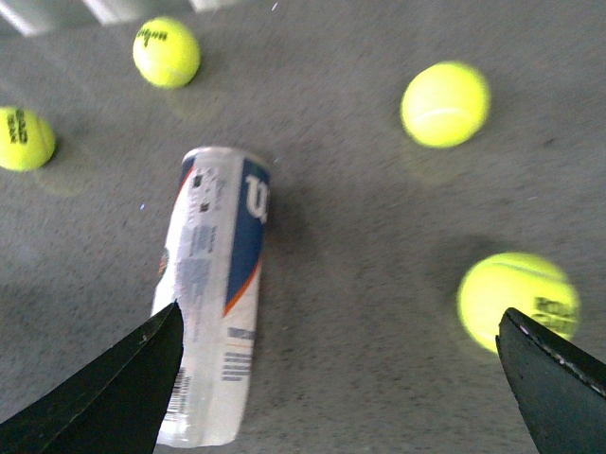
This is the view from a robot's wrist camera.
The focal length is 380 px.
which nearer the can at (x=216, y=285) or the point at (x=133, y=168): can at (x=216, y=285)
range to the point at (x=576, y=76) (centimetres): 33.9
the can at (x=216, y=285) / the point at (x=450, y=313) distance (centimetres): 17.4
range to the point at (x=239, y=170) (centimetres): 29.5
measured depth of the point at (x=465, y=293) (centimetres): 25.0
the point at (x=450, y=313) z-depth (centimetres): 28.3
